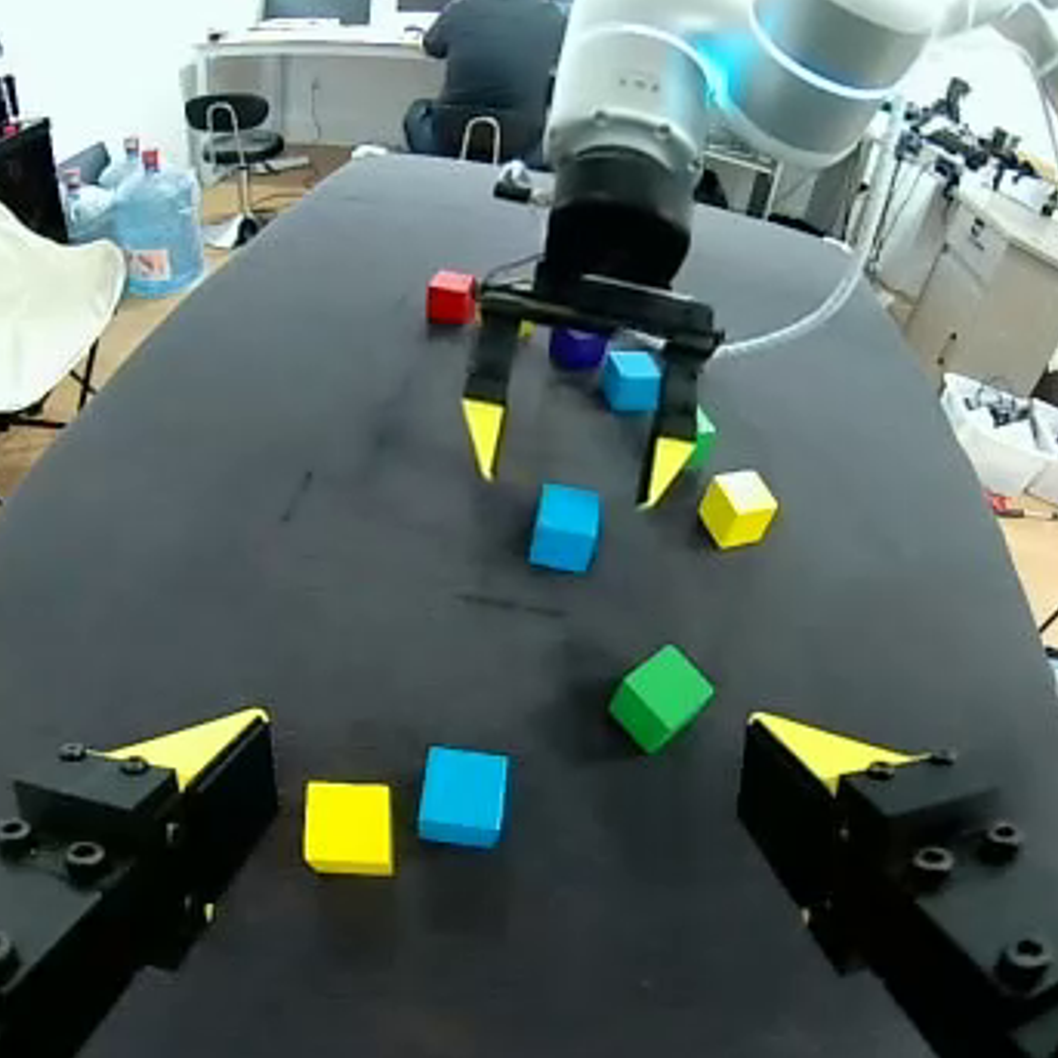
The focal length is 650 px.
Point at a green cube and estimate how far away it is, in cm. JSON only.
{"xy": [664, 689], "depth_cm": 26.0}
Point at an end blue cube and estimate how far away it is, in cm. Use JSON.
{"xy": [630, 380], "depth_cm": 42.0}
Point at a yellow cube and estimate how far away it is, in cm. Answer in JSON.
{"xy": [738, 504], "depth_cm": 34.3}
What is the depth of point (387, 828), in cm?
20.7
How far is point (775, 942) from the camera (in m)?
0.204
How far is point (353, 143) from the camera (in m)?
3.051
